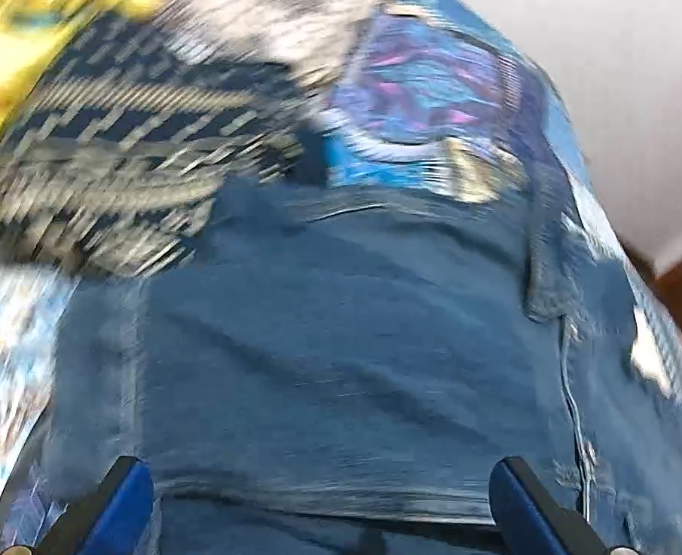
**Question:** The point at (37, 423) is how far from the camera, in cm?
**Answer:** around 16.9 centimetres

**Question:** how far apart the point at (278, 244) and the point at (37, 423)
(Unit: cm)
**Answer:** around 15.4 centimetres

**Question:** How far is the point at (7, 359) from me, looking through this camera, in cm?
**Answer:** around 18.7 centimetres

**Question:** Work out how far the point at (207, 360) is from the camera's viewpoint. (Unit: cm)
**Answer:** around 19.6 centimetres

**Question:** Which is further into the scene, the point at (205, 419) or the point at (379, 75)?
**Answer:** the point at (379, 75)

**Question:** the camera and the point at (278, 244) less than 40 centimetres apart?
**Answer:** yes

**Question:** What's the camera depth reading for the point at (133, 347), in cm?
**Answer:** around 18.5 centimetres

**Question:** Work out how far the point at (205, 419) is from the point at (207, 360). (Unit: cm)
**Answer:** around 2.8 centimetres

